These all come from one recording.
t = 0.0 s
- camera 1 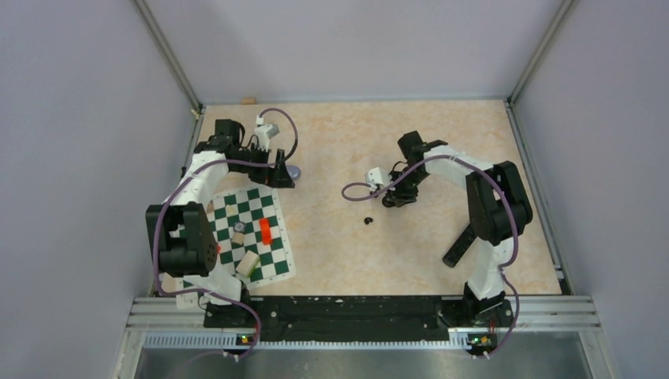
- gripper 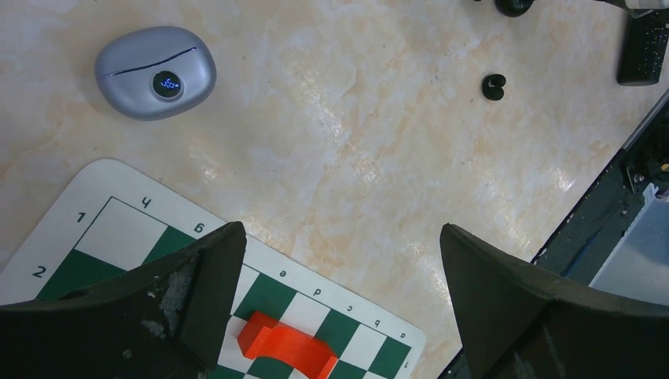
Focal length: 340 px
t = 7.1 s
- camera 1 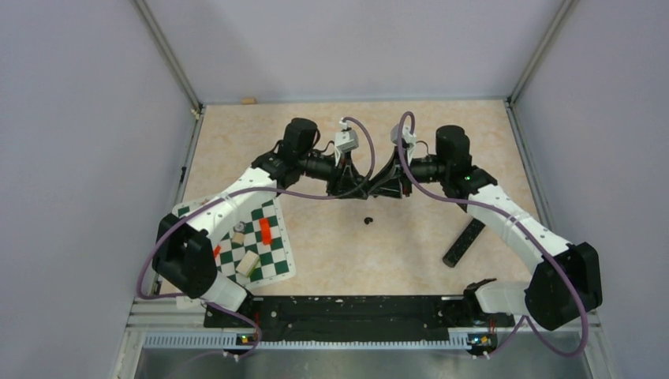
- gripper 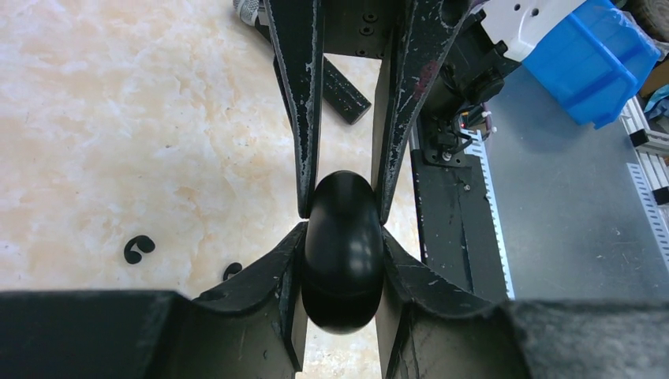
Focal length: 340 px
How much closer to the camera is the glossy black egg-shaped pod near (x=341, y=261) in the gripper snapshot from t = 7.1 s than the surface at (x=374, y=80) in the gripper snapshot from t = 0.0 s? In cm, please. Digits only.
18.1

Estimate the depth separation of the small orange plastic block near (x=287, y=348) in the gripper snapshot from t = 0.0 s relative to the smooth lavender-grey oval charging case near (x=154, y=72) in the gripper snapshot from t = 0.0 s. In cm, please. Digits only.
8.0

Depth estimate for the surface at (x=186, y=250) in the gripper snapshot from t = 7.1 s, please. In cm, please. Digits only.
33.5

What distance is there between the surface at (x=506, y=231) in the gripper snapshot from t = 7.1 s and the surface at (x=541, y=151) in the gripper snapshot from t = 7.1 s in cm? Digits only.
18.8

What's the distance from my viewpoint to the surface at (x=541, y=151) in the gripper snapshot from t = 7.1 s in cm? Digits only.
57.3

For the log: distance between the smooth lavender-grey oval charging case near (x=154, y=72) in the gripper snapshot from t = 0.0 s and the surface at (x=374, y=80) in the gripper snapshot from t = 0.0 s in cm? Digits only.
16.3

